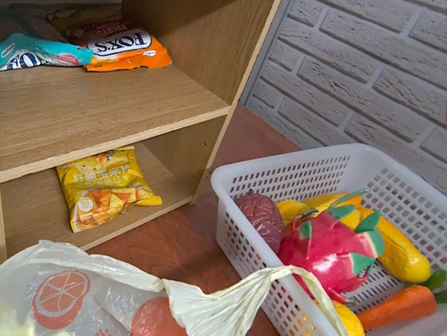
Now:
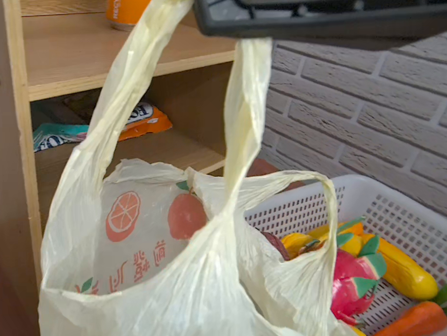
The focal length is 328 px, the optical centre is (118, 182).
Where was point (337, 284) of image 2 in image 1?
[332, 259]
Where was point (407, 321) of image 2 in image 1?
[396, 303]
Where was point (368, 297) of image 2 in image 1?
[362, 276]
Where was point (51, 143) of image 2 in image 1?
[26, 62]
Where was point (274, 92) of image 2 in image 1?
[286, 46]
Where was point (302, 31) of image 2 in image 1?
moved
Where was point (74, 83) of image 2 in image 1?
out of view
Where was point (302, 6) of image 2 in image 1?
moved
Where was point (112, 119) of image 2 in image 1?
moved
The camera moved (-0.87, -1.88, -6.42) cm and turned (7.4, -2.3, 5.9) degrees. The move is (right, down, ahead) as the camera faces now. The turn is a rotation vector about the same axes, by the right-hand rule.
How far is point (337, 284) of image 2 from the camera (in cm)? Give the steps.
Match in image 1: (332, 259)
Lens distortion: small, but non-square pixels can throw off triangulation
Depth by eye ≈ 42.2 cm
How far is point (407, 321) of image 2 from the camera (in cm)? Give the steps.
Match in image 1: (396, 303)
Lens distortion: small, but non-square pixels can throw off triangulation
Depth by eye ≈ 44.9 cm
